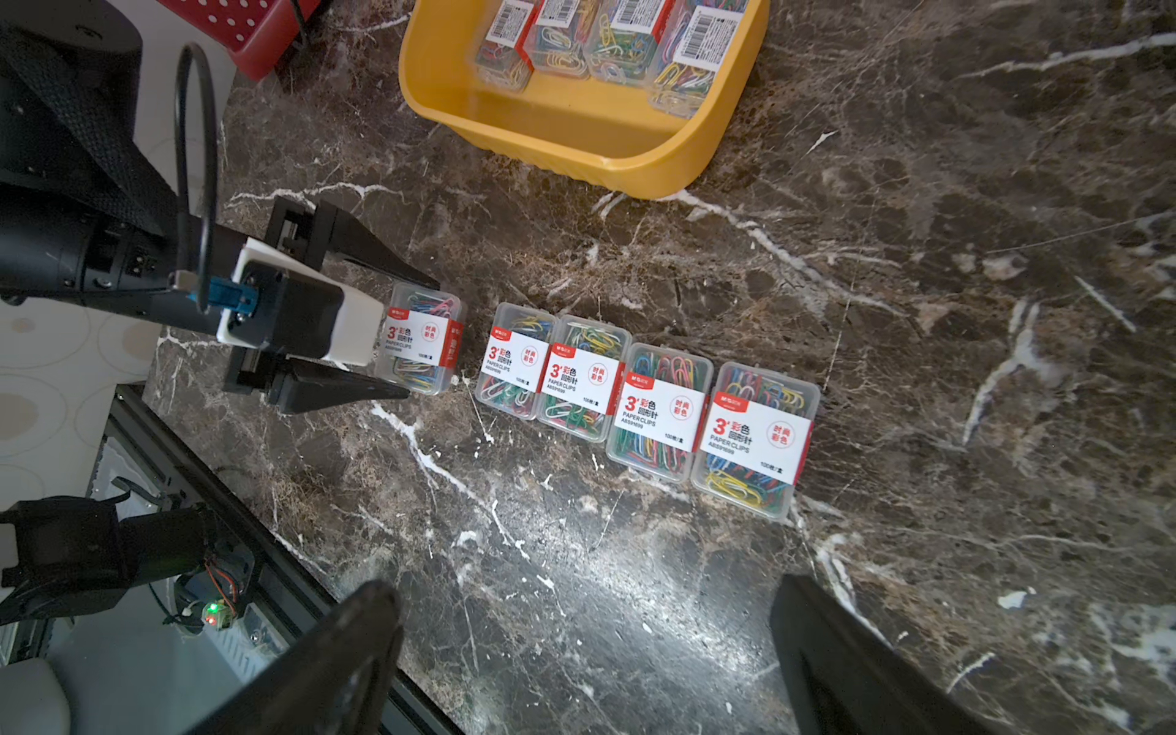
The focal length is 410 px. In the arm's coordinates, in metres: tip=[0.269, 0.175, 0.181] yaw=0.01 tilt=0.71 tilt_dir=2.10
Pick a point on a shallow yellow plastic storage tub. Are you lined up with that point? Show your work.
Shallow yellow plastic storage tub: at (585, 128)
Where the gripper would land if lowered vertically: (699, 493)
Offset right in the picture ≈ -0.073 m
Offset up in the picture ≈ 0.241 m
Picture right, in the arm's axes = (cos(yaw), sin(yaw)) = (cos(0.01), sin(0.01)) = (1.000, 0.010)
Picture up, in the arm's axes = (-sin(yaw), cos(yaw)) = (-0.010, 1.000)
Move = offset right * picture right + offset up * picture up = -0.073 * (1.000, 0.010) + 0.241 * (-0.010, 1.000) = (-0.075, 0.240) m
New position = tip + move = (0.269, 0.175) + (-0.075, 0.240) = (0.194, 0.415) m
Distance to move = sqrt((-0.075)^2 + 0.240^2) = 0.251 m
Lined up (within 0.02 m)? 0.251 >= 0.02, so no
